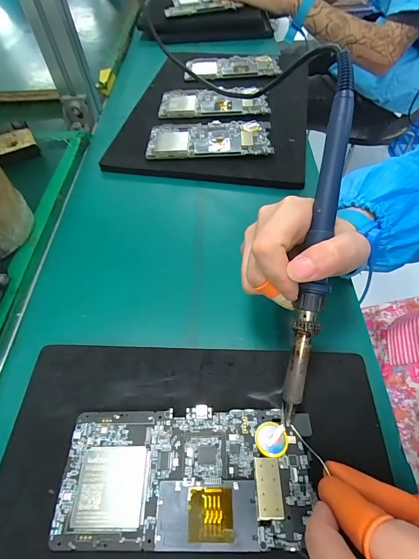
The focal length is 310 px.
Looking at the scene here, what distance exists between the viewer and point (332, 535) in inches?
5.26

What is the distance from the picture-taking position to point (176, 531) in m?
0.171

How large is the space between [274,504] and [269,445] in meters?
0.030

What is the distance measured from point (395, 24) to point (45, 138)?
27.31 inches

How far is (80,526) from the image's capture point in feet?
0.572

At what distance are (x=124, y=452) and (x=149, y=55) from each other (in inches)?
28.10

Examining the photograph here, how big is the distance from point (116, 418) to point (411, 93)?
946 mm

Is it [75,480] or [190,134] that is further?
[190,134]

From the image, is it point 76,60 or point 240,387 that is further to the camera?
point 76,60

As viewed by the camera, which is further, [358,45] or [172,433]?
[358,45]

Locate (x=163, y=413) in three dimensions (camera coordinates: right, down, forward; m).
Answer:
(-0.032, 0.092, 0.212)

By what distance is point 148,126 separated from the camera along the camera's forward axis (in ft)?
1.442

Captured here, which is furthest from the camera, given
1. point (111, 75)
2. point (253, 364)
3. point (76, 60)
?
point (111, 75)

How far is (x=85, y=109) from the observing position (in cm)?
43.1

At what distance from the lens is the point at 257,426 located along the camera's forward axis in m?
0.204

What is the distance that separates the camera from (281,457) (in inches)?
7.56

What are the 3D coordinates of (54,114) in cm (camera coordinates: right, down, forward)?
(-26.6, -28.2, 52.9)

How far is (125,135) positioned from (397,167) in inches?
12.99

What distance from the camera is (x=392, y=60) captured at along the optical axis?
0.639m

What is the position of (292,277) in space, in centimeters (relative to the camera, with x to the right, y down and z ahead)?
(5.0, -0.1, 18.5)

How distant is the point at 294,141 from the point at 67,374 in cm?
36.3

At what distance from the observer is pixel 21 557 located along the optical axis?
0.571 ft

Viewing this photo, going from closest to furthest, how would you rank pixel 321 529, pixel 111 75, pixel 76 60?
1. pixel 321 529
2. pixel 76 60
3. pixel 111 75
